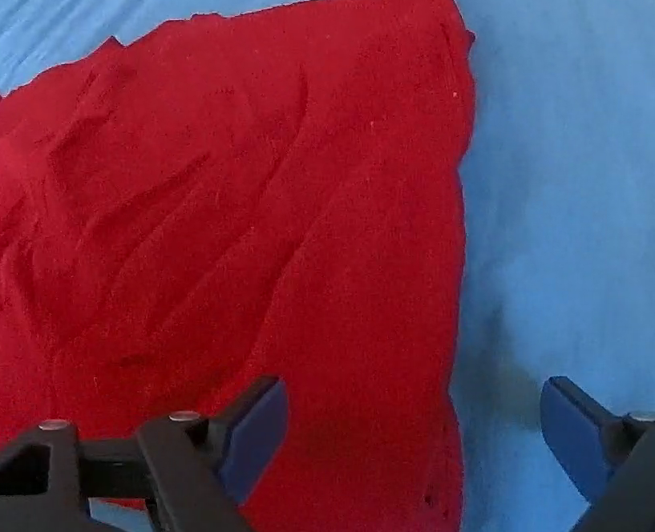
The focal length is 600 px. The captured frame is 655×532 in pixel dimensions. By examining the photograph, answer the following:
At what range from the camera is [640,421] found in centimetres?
8.9

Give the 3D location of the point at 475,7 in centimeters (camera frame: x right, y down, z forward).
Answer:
(6.9, -12.7, 26.4)

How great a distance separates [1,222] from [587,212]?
0.256 meters

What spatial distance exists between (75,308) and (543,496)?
17.1cm

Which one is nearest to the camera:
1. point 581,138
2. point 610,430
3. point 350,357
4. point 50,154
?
point 610,430

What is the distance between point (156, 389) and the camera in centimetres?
18.0

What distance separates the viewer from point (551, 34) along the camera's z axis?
9.20 inches

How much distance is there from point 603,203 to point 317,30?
0.153 m

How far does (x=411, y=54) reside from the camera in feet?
0.748

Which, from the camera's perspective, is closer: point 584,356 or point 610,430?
point 610,430

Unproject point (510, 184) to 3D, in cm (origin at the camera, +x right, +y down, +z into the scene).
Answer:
(6.5, -2.9, 20.3)

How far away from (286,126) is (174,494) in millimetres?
174

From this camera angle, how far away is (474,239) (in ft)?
0.652

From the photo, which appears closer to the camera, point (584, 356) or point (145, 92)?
point (584, 356)

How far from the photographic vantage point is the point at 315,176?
8.05 inches

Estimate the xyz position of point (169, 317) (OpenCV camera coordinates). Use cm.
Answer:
(-5.3, 1.7, 19.3)

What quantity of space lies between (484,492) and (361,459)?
0.122ft

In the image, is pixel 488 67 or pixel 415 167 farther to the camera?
pixel 488 67

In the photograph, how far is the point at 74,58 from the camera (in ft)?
1.284

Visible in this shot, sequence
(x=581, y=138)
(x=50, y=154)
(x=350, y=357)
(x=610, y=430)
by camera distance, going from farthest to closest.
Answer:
1. (x=50, y=154)
2. (x=581, y=138)
3. (x=350, y=357)
4. (x=610, y=430)

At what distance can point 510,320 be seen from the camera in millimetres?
180

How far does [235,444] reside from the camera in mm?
104
